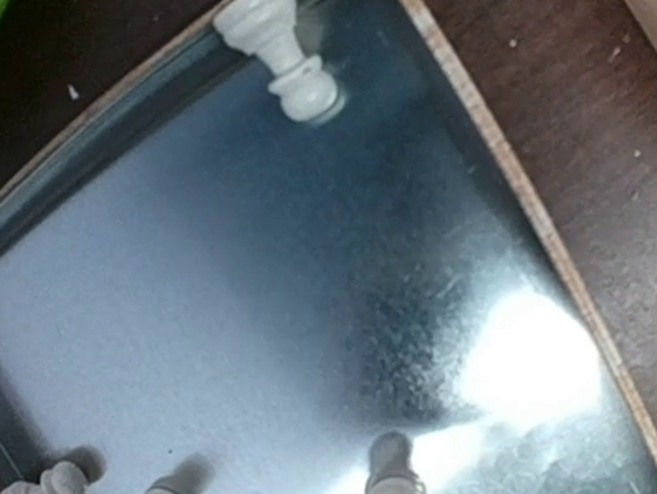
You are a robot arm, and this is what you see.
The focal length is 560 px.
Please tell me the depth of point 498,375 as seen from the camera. Somewhere near 118 mm.
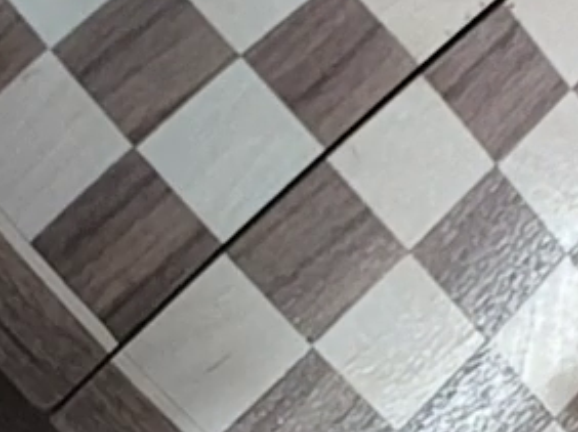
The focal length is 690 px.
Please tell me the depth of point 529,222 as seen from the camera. Somewhere near 162 mm.
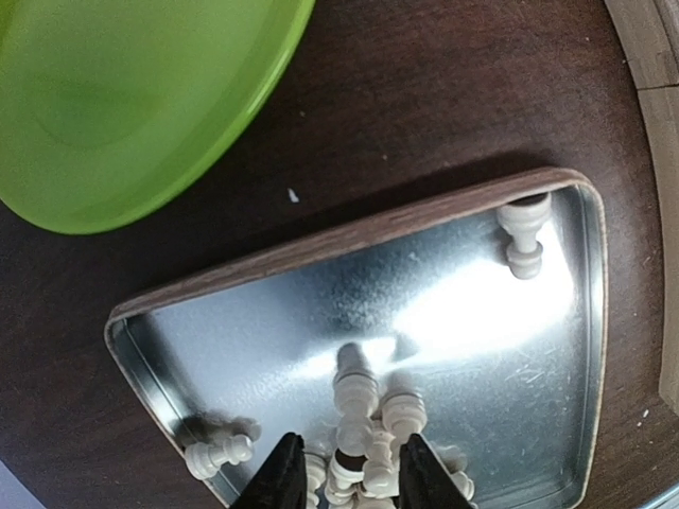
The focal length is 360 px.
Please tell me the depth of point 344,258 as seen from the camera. Somewhere near 106 mm.
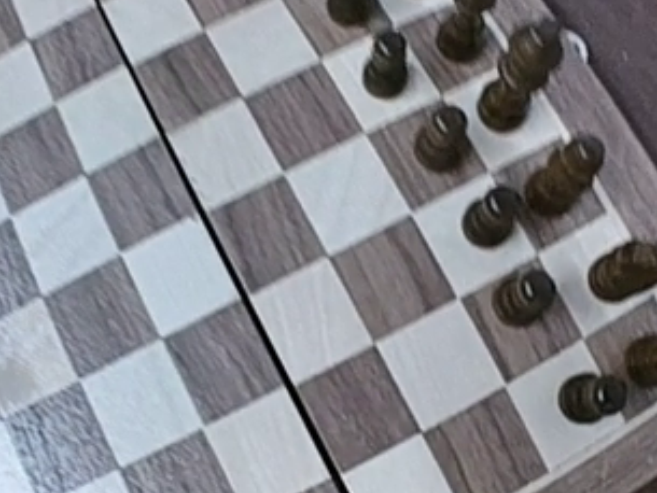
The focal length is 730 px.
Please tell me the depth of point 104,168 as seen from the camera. Somewhere near 234 mm.
